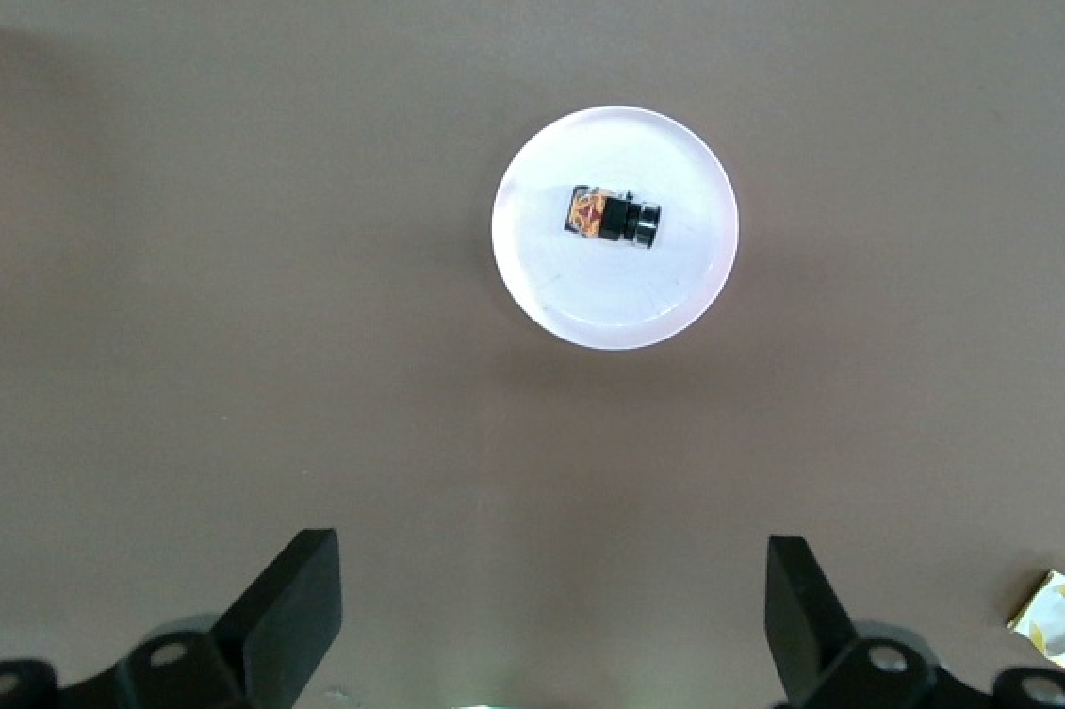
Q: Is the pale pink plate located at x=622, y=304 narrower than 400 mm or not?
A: yes
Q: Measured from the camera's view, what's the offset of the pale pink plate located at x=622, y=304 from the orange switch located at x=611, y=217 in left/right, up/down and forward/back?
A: right by 9 mm; down by 64 mm; forward by 46 mm
